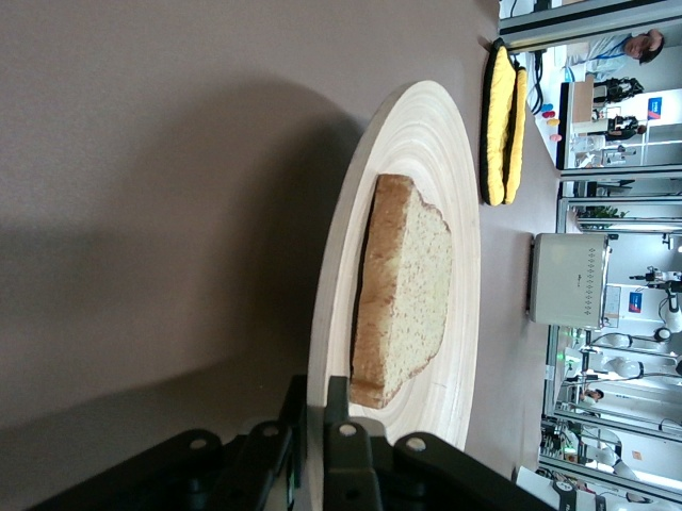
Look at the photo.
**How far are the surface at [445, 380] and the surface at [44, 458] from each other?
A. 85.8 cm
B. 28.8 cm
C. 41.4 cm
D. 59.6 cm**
B

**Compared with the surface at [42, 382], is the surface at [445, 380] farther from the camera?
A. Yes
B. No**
A

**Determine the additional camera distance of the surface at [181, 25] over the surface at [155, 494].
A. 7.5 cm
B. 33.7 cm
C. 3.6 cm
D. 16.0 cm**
A

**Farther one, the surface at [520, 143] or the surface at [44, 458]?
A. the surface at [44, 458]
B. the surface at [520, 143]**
B

